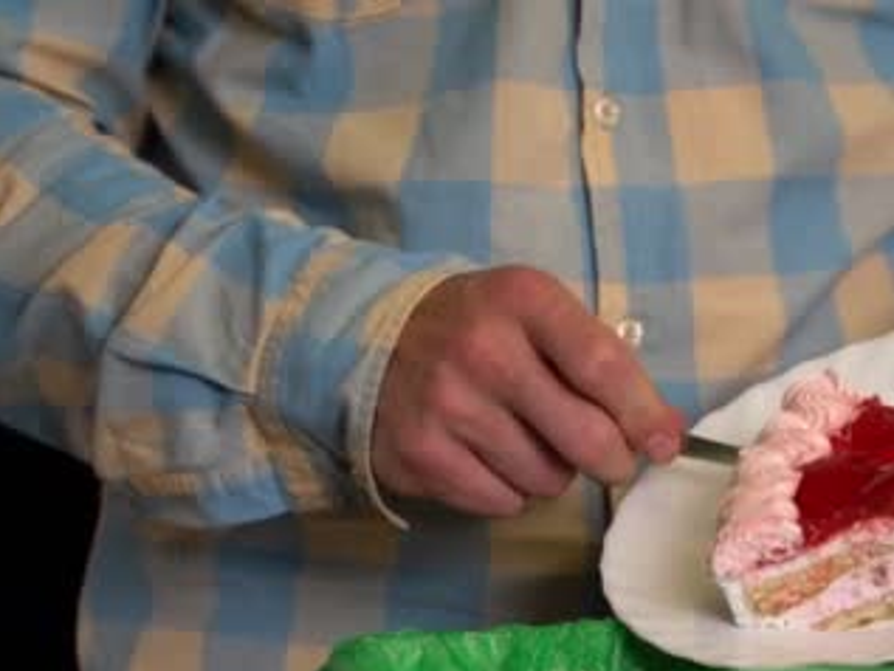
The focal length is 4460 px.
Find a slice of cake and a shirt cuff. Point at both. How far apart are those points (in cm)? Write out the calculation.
Slice of cake: at (858, 520), depth ≈ 171.9 cm
Shirt cuff: at (339, 370), depth ≈ 170.2 cm
Difference in the image plane ≈ 20.7 cm
Depth difference = 171.9 − 170.2 = 1.7 cm
Distance = √(difference in the image plane² + depth difference²) = √(20.7² + 1.7²) = 20.8 cm
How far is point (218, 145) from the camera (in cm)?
188.0
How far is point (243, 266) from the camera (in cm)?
173.8
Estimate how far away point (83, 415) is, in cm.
180.0
